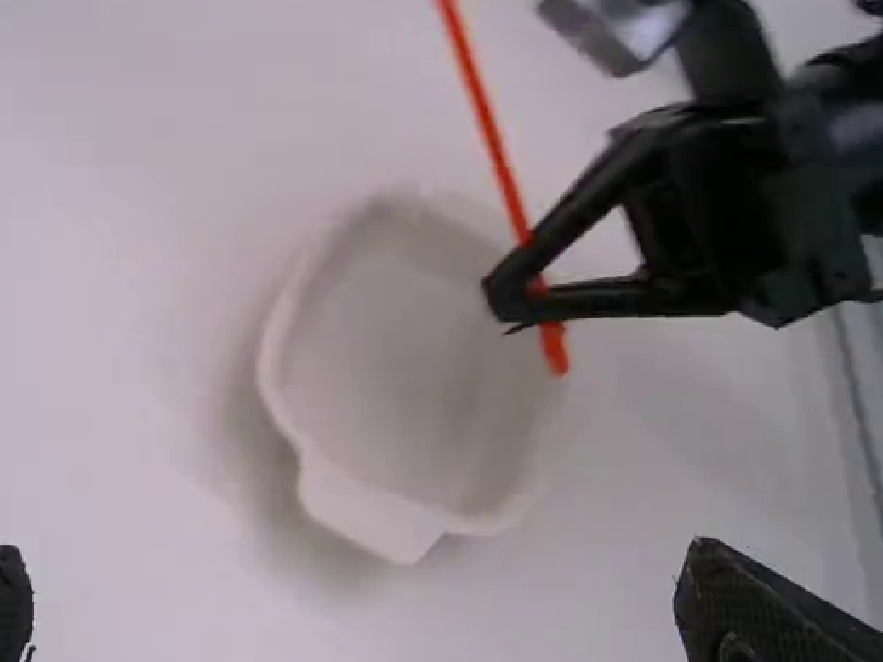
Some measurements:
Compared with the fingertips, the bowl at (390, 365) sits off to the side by 2.0 centimeters right.
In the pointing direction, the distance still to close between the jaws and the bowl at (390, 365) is 24.7 centimeters.
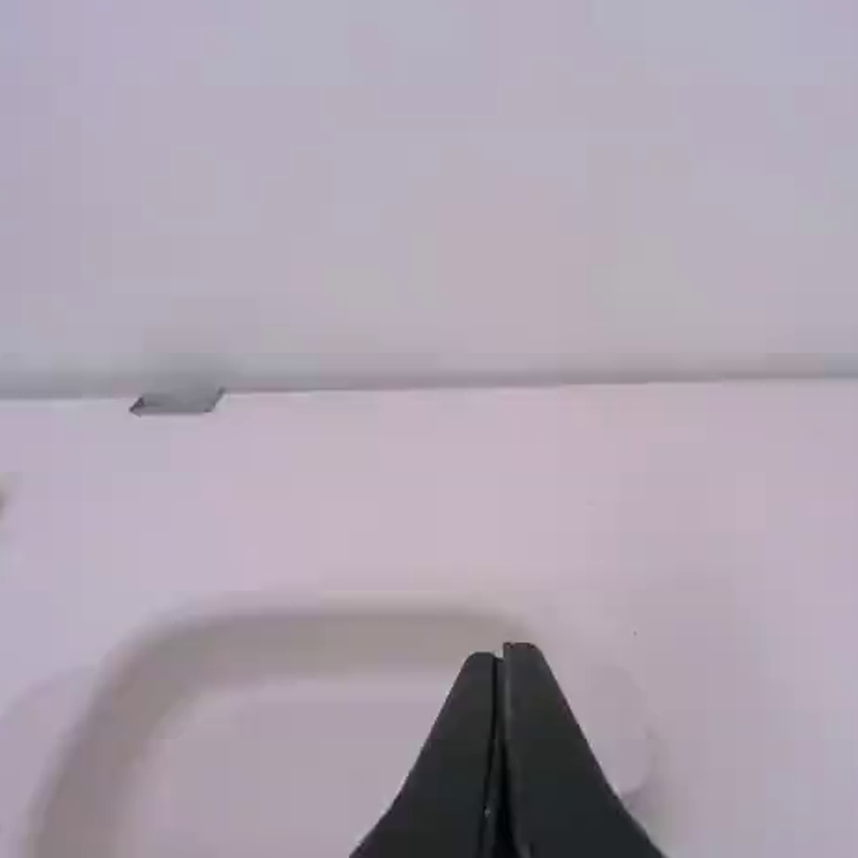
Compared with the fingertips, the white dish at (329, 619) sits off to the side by 7.9 centimeters left.
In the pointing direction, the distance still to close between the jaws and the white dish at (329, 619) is 18.8 centimeters.
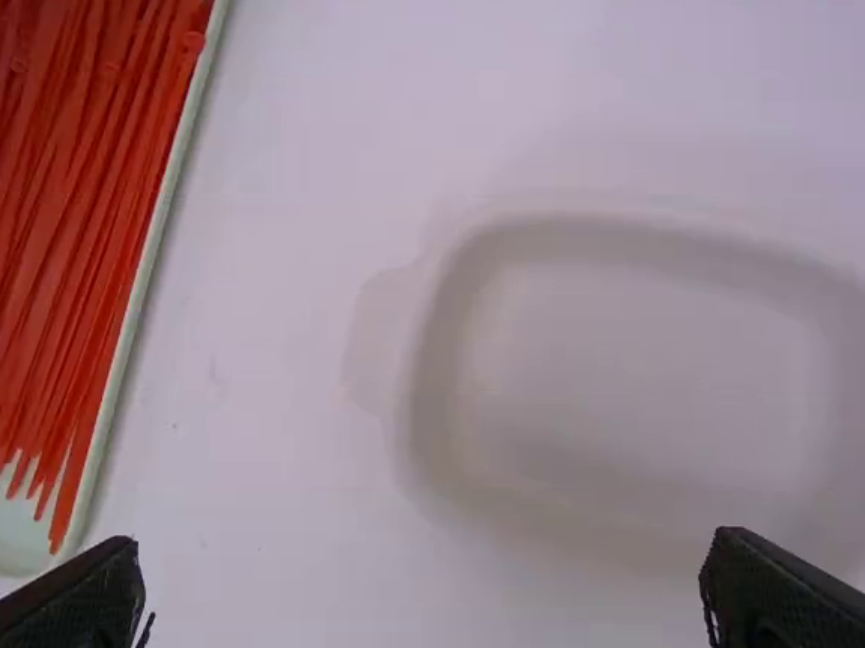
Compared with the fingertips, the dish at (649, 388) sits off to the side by 9.8 centimeters right.
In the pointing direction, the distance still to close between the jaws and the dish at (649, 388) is 15.6 centimeters.
